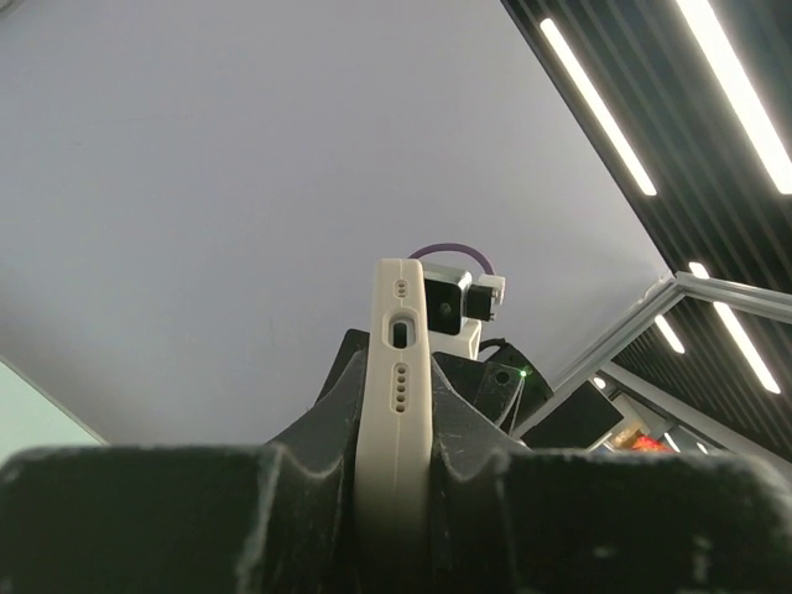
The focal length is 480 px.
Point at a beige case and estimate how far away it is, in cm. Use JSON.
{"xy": [405, 473], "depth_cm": 4.2}
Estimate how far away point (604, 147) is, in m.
3.176
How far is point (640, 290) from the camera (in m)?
0.946
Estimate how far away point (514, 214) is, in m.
0.869
